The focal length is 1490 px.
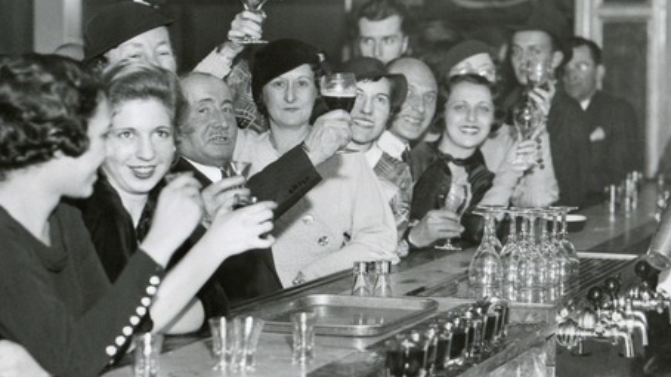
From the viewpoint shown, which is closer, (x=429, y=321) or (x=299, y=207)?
(x=429, y=321)

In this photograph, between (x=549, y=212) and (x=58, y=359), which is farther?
(x=549, y=212)

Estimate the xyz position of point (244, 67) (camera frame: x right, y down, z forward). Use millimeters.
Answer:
(-362, -482, 5924)

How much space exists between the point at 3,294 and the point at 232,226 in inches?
19.6

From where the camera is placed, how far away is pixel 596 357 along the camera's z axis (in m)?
4.58

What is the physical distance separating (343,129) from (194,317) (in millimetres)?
1026

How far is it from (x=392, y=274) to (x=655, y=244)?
866 millimetres

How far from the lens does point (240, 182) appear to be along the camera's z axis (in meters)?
3.38

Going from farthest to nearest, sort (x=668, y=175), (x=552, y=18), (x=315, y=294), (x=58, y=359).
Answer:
(x=552, y=18) > (x=668, y=175) > (x=315, y=294) > (x=58, y=359)

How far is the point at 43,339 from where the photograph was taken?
8.58 feet

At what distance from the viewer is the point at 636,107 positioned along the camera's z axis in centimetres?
1025

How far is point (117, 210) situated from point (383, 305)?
78cm

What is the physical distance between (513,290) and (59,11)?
572 centimetres

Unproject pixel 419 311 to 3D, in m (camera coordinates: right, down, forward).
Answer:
(0.20, 0.30, 3.58)

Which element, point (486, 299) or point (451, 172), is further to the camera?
point (451, 172)

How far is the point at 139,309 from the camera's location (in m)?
2.68

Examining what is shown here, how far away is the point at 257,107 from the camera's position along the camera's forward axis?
5202mm

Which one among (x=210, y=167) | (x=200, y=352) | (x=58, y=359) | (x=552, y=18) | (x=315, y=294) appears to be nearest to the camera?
(x=58, y=359)

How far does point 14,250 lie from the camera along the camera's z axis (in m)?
2.60

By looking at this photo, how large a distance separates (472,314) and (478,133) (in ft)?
8.38

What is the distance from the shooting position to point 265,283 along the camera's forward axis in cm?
431

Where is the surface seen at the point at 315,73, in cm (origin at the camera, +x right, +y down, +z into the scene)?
(-7, -39, 506)

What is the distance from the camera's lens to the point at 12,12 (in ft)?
29.2
